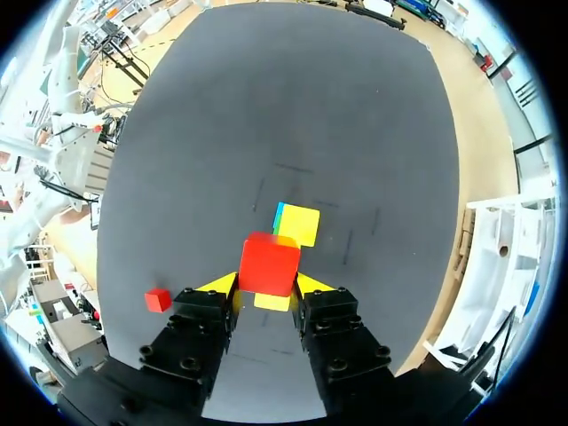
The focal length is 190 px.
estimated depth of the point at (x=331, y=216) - 0.23 meters
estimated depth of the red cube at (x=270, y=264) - 0.10 meters
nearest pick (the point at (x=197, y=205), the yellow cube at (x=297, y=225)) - the yellow cube at (x=297, y=225)
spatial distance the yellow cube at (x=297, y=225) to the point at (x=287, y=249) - 0.05 meters
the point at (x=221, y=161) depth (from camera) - 0.25 meters
